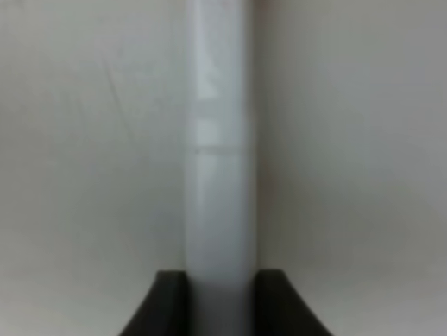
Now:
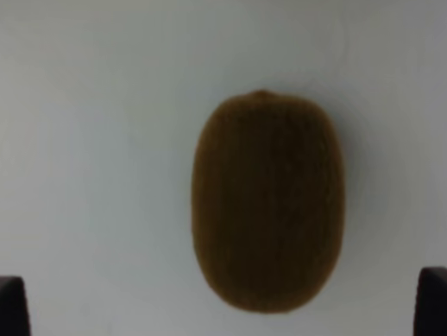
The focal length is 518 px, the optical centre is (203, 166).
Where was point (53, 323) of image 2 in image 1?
out of view
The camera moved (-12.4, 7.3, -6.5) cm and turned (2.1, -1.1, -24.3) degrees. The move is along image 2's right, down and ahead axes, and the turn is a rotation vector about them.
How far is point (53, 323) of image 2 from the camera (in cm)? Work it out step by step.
Match in image 1: out of view, so can't triangulate
Depth ≈ 22.7 cm
